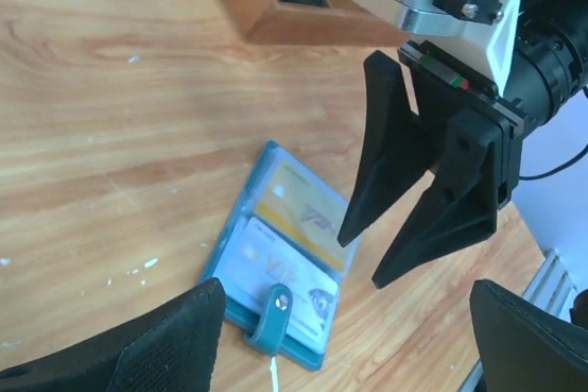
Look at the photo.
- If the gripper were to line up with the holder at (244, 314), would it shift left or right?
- Left
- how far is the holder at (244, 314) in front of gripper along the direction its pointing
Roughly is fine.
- Around 6 cm
